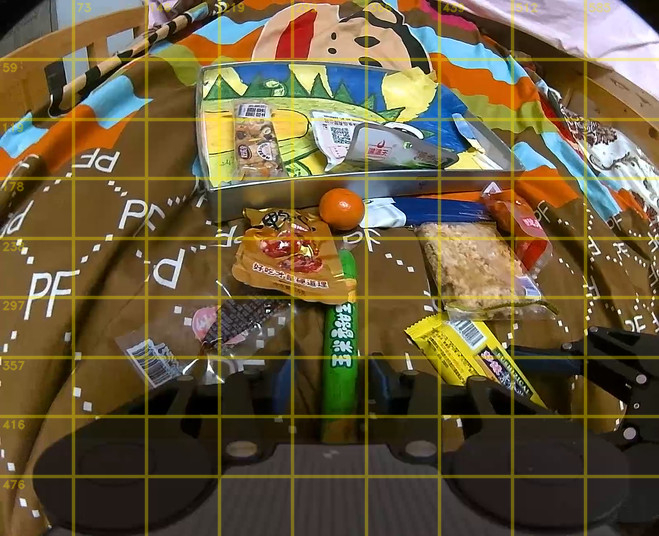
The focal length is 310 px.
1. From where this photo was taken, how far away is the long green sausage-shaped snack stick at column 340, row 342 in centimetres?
15.6 centimetres
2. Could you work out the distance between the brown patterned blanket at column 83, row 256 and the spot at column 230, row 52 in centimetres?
40.5 centimetres
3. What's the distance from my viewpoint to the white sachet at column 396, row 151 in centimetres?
22.4 centimetres
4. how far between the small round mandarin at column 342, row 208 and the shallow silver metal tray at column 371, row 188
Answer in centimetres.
4.2 centimetres
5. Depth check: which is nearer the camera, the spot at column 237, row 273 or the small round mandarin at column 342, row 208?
The spot at column 237, row 273
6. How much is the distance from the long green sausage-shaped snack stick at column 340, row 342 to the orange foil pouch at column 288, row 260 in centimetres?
5.8 centimetres
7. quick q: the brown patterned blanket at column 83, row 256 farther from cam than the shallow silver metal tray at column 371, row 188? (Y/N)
N
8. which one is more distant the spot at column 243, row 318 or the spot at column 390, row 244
The spot at column 390, row 244
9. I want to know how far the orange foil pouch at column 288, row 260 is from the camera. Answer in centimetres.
17.9 centimetres
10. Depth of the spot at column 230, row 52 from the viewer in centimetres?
34.4 centimetres
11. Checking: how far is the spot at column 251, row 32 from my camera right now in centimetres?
35.2 centimetres
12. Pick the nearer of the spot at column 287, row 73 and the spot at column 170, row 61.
The spot at column 170, row 61
